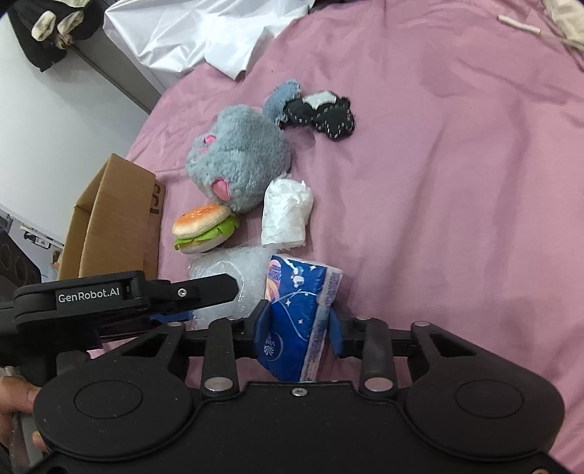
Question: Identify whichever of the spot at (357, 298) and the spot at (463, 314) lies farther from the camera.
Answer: The spot at (357, 298).

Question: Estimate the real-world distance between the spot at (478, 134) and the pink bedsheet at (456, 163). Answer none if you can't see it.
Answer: About 3.5 centimeters.

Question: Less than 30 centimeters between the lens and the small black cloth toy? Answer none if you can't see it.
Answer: Yes.

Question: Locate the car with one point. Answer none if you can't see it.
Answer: none

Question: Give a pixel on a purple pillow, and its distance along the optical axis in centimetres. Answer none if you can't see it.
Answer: none

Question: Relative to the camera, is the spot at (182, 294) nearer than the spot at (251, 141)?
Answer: Yes.

